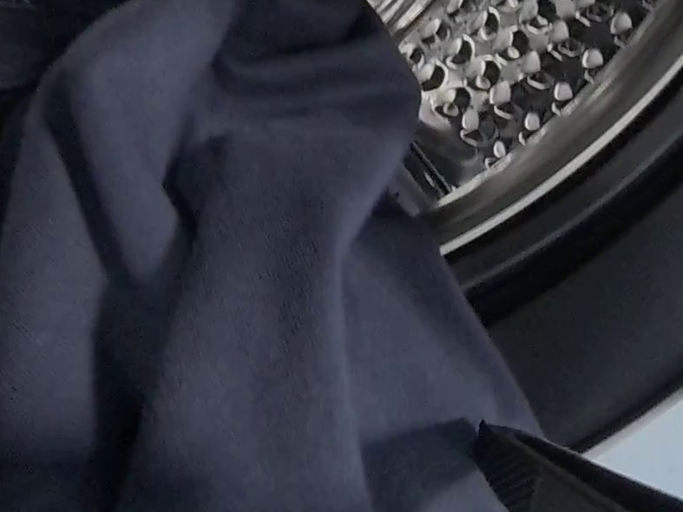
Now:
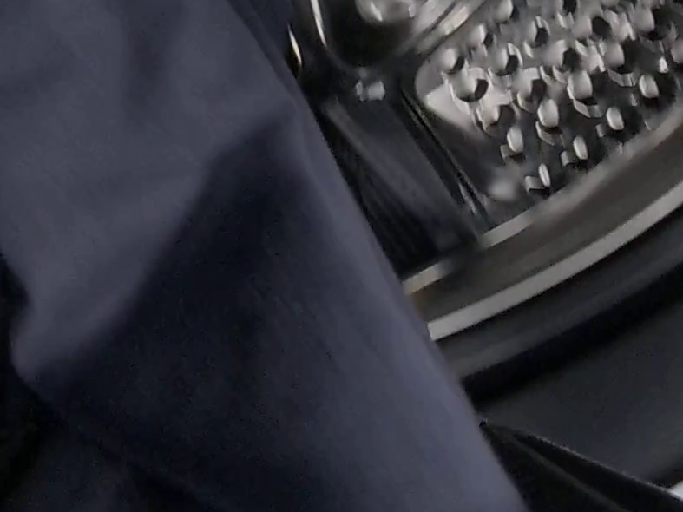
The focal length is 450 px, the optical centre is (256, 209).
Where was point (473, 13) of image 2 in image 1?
[427, 6]
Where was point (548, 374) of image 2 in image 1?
[504, 316]
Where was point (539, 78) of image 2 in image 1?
[491, 61]
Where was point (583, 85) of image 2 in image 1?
[532, 64]
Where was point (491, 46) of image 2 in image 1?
[445, 36]
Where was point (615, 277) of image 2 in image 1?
[562, 219]
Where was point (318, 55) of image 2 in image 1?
hidden
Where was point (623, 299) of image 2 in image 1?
[571, 239]
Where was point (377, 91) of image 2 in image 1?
hidden
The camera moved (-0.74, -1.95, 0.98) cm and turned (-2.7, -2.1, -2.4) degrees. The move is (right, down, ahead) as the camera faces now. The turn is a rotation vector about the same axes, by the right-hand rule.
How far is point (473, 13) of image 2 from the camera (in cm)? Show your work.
Match in image 1: (427, 6)
Lens distortion: too large to triangulate
Depth by eye ~ 27.7 cm
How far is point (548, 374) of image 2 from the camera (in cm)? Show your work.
Match in image 1: (504, 316)
Lens distortion: too large to triangulate
Depth by eye ~ 11.9 cm
